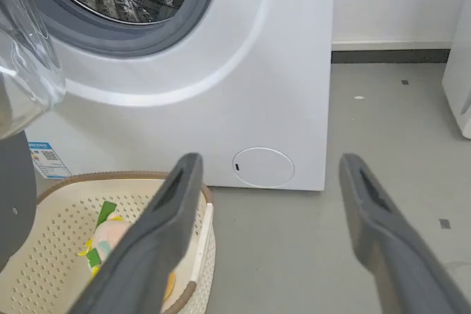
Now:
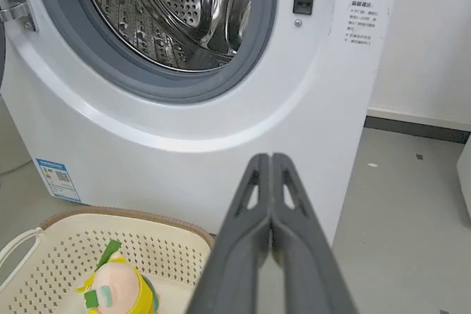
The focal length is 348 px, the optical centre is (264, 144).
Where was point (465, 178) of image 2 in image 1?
[451, 94]
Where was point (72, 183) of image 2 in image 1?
[60, 160]
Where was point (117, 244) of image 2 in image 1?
[113, 206]
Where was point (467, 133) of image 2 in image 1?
[447, 51]
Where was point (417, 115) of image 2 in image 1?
[397, 41]
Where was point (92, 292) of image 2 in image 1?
[93, 251]
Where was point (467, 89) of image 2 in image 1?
[443, 4]
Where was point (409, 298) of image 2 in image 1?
[408, 213]
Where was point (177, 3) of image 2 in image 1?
out of view
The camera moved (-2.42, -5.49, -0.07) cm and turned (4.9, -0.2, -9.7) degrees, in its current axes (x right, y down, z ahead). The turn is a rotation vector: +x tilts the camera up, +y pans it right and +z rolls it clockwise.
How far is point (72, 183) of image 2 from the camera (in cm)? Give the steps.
Match in image 1: (60, 160)
Lens distortion: small
Corrected for the turn = (60, 160) rotated by (-4.9, 0.2, 9.7) degrees = (59, 155)
Shift in y = 155 - 183 = -28 px
Pixels from centre = 155 - 144 = 11 px
Depth = (focal length * move down - pixels from centre * move ahead) / shift = (348 * (-5.49) - 11 * (-0.07)) / (-28) = (-1910.52 - (-0.77)) / (-28) = -1909.75 / (-28) = 68.2 cm
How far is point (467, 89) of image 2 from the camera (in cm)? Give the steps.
Match in image 1: (443, 4)
Lens distortion: small
Corrected for the turn = (443, 4) rotated by (-4.9, 0.2, 9.7) degrees = (458, 68)
Shift in y = 68 - 89 = -21 px
Pixels from centre = 68 - 144 = -76 px
Depth = (focal length * move down - pixels from centre * move ahead) / shift = (348 * (-5.49) - (-76) * (-0.07)) / (-21) = (-1910.52 - 5.32) / (-21) = -1915.84 / (-21) = 91.2 cm
